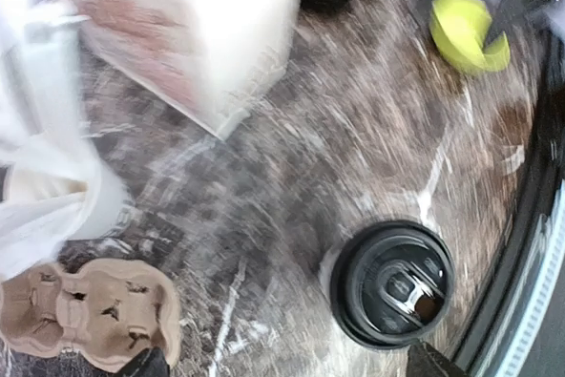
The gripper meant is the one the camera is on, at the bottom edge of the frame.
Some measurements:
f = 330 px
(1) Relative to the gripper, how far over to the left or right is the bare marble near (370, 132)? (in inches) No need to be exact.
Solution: Probably 4 in to the right.
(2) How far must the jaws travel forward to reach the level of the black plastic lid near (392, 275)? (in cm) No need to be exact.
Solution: It's 9 cm.
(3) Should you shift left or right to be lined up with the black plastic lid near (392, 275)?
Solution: Hmm, right.
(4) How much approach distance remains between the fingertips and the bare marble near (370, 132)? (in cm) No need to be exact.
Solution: 27 cm ahead.
